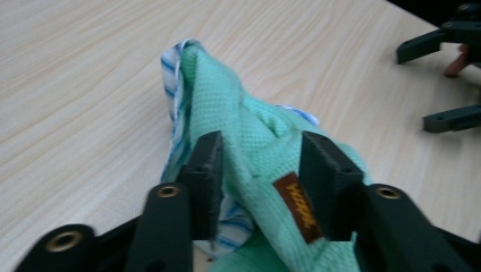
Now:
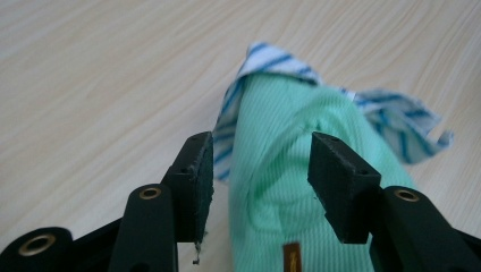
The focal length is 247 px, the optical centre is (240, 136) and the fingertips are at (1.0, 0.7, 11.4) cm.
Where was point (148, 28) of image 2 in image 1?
[47, 24]
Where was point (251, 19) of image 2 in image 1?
[165, 20]
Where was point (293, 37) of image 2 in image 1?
[207, 39]
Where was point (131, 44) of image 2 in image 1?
[24, 40]
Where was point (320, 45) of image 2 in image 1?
[234, 46]
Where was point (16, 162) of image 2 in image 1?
out of view
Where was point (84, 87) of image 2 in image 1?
out of view
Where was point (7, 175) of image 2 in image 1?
out of view
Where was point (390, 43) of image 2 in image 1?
[299, 46]
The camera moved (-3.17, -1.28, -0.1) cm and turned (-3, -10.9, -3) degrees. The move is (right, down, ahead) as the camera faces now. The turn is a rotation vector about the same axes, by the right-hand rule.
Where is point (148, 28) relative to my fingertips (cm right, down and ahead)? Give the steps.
Match in image 1: (47, 24)
Lens distortion: small
Without the rotation = (47, 24) rotated by (3, 10.9, 3) degrees = (116, 14)
Disparity in x = 116 − 148 = -32 px
Pixels from centre = 116 − 240 = -124 px
Depth = (focal length × move right − pixels from centre × move ahead) ÷ disparity = (247 × (-3.17) − (-124) × (-0.1)) ÷ (-32) = (-782.99 − 12.4) ÷ (-32) = -795.39 ÷ (-32) = 24.9 cm
Right of the camera ≈ -9.4 cm
Down from the camera ≈ -10.9 cm
From the fingertips = (right, down, depth) − fingertips = (-9.4, -10.9, 24.9) − (1.0, 0.7, 11.4) = (-10.4, -11.6, 13.5) cm
Between the fingers? no
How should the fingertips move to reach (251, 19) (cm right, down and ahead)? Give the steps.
Match in image 1: (165, 20)
Lens distortion: small
Without the rotation = (165, 20) rotated by (3, 10.9, 3) degrees = (219, 6)
Disparity in x = 219 − 251 = -32 px
Pixels from centre = 219 − 240 = -21 px
Depth = (focal length × move right − pixels from centre × move ahead) ÷ disparity = (247 × (-3.17) − (-21) × (-0.1)) ÷ (-32) = (-782.99 − 2.1) ÷ (-32) = -785.09 ÷ (-32) = 24.5 cm
Right of the camera = (x − centre x) × depth ÷ focal length = (251 − 240) × 24.5 ÷ 247 = 1.1 cm
Down from the camera = (y − centre y) × depth ÷ focal length = (19 − 136) × 24.5 ÷ 247 = -11.6 cm
From the fingertips = (right, down, depth) − fingertips = (1.1, -11.6, 24.5) − (1.0, 0.7, 11.4) = (0.1, -12.3, 13.1) cm
Between the fingers? no
